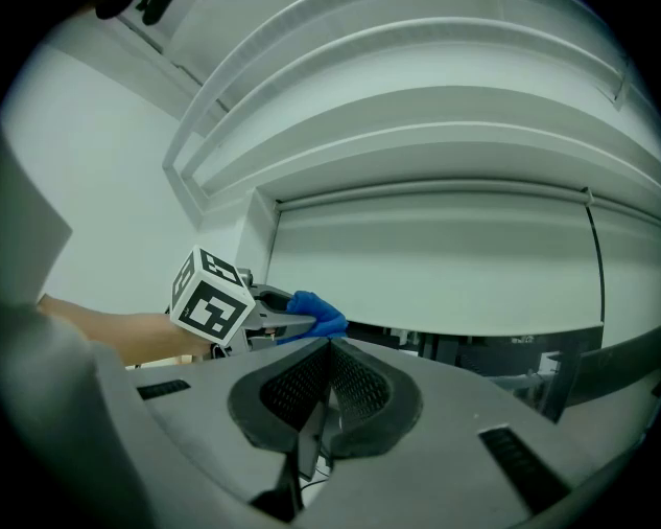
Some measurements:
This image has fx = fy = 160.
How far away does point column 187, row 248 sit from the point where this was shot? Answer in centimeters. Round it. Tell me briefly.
In this image, the depth of point column 187, row 248 is roughly 108 cm.

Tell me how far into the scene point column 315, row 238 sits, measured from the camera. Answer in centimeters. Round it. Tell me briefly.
In this image, the depth of point column 315, row 238 is roughly 80 cm.

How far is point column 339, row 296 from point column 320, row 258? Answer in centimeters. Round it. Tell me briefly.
Point column 320, row 258 lies at a distance from point column 339, row 296 of about 21 cm.

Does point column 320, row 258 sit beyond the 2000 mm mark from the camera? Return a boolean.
false

